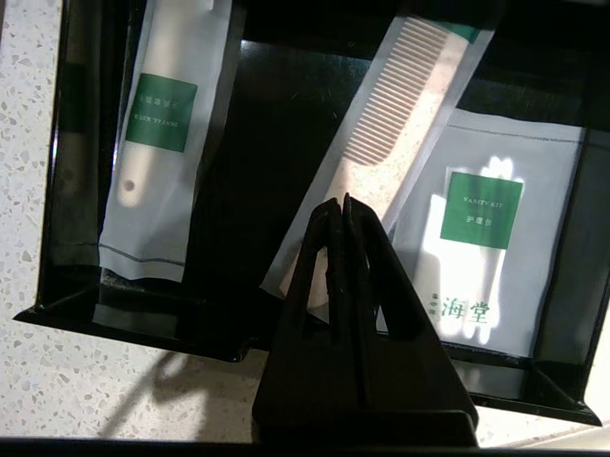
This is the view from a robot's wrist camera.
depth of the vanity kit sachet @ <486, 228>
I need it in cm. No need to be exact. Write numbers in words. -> seventeen centimetres
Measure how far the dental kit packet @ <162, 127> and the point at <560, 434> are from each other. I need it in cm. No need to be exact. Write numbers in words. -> twenty-three centimetres
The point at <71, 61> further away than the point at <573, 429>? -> no
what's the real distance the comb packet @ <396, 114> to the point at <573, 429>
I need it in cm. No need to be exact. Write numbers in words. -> seventeen centimetres
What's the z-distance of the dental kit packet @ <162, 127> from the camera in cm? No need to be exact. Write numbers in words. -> seventeen centimetres
